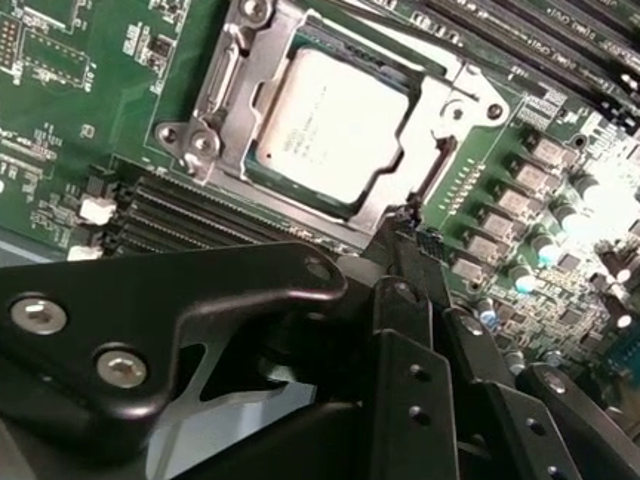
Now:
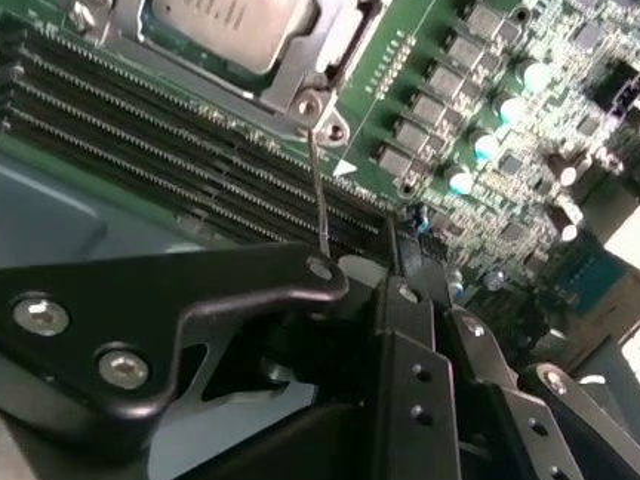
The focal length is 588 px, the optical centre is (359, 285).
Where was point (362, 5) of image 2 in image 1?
[440, 143]
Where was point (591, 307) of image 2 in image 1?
out of view
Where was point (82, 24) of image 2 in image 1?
[191, 168]
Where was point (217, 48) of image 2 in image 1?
[309, 183]
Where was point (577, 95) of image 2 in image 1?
[629, 203]
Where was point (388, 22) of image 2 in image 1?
[462, 154]
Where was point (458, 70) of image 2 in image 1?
[524, 190]
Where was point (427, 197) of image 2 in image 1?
[493, 292]
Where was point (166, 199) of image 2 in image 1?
hidden
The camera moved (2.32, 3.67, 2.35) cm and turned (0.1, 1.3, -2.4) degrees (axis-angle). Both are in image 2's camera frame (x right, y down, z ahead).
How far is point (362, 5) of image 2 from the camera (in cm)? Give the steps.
Same point in image 1: (440, 143)
Lens distortion: small
Corrected for the turn = (440, 143) rotated by (-0.1, -1.3, 2.4) degrees = (432, 148)
Parallax in y = 148 - 5 = 143 px
Pixels from centre = 148 - 285 = -137 px
Depth = (focal length * move down - pixels from centre * move ahead) / parallax = (588 * 3.67 - (-137) * 2.35) / 143 = (2157.96 - (-321.95)) / 143 = 2479.91 / 143 = 17.3 cm
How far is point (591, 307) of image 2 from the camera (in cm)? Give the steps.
Same point in image 1: out of view, so can't triangulate
Depth: about 22.1 cm
